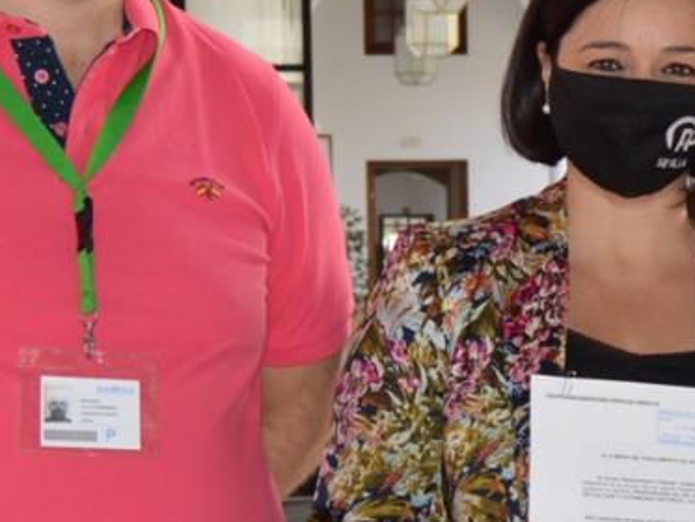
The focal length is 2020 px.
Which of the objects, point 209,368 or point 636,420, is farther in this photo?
point 209,368

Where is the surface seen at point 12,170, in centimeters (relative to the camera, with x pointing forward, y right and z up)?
(195, -31, 8)

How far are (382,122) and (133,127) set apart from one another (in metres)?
23.3

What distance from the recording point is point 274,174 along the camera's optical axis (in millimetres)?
2101

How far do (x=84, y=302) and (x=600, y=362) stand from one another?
48 centimetres

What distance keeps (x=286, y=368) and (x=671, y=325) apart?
1.63 ft

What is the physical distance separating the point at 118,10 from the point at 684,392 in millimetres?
752

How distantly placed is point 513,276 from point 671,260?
19cm

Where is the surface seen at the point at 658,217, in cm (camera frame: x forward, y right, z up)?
(191, 30, 4)

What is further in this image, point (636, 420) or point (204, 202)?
point (204, 202)

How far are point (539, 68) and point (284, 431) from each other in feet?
1.76

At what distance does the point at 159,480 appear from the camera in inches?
76.1

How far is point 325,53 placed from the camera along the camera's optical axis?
2538 cm

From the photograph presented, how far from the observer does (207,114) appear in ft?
6.81

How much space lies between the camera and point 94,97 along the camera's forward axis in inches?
78.9

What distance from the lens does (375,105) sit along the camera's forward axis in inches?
994

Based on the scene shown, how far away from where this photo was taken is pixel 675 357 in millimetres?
1817

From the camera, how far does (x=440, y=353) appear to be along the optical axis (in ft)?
5.85

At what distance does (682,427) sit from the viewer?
1.68 m

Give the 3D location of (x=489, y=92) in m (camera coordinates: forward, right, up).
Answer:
(25.38, 1.77, 2.11)
